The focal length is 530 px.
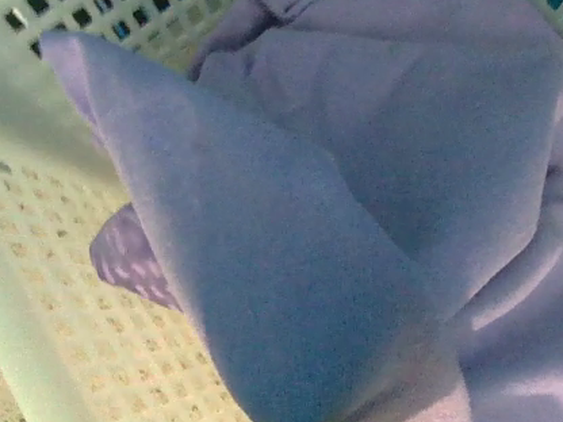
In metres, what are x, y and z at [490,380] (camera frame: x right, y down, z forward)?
(0.072, 0.058, 0.175)

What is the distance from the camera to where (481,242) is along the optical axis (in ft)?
0.54

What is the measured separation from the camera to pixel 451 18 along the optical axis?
0.20 metres

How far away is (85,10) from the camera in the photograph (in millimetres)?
210

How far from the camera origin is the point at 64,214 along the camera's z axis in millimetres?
216

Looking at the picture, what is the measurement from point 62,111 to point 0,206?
0.204ft

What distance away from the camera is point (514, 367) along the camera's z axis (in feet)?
0.58

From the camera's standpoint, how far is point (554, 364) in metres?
0.18

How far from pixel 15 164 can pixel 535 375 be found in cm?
20.8

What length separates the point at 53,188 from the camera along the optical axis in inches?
8.72

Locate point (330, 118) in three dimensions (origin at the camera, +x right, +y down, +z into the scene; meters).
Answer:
(0.018, -0.033, 0.196)

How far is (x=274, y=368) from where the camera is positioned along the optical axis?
97mm

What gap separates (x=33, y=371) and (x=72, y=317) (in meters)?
0.03

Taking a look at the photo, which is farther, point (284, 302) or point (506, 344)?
point (506, 344)

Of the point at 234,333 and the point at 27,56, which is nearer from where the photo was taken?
the point at 234,333

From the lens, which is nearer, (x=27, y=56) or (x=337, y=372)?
(x=337, y=372)

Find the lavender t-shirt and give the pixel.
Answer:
[428,188]
